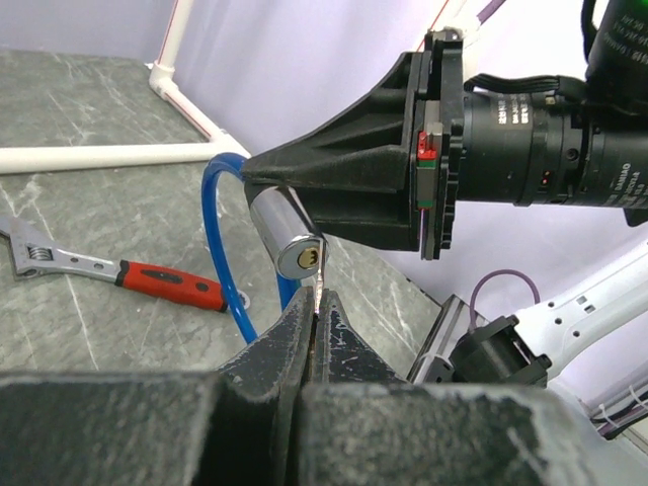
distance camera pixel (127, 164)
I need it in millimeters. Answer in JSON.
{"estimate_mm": 552}
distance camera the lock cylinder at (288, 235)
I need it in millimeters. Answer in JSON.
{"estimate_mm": 183}
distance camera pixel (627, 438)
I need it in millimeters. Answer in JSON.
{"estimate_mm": 680}
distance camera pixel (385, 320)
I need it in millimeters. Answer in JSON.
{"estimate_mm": 595}
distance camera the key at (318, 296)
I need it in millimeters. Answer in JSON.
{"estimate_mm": 132}
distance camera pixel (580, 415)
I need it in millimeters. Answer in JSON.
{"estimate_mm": 655}
